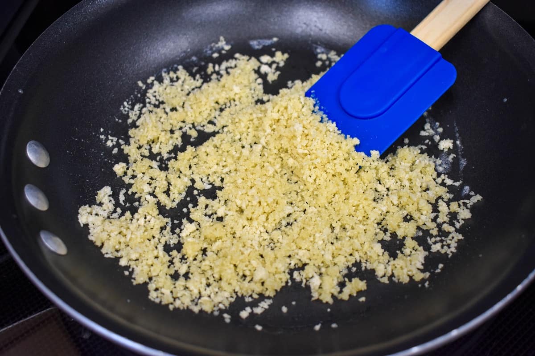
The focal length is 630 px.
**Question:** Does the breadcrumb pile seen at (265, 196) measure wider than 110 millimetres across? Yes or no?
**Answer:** Yes.

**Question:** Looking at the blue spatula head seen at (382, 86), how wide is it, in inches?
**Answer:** I'd estimate 2.2 inches.

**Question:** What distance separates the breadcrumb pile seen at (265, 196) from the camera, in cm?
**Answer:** Its depth is about 33.6 centimetres.

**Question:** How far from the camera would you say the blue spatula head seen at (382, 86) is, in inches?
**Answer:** Its depth is about 14.1 inches.

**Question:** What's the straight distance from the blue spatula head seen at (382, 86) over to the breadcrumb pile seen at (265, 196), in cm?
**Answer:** About 9.5 centimetres apart.

